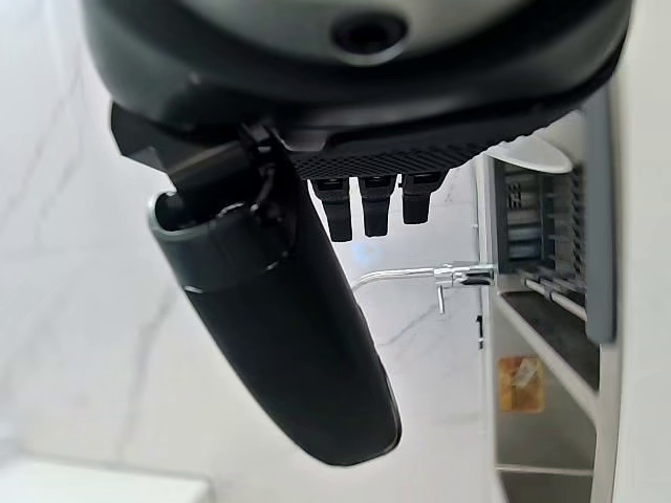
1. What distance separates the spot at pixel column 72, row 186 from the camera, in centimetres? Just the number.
82.5
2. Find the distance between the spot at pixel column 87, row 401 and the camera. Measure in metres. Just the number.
0.917
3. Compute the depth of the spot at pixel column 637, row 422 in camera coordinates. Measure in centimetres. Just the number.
16.3
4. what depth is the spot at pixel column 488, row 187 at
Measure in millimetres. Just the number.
488
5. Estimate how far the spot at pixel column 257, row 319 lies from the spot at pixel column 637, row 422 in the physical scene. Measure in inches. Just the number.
8.4
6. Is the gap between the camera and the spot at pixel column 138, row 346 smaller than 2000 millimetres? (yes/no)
Yes
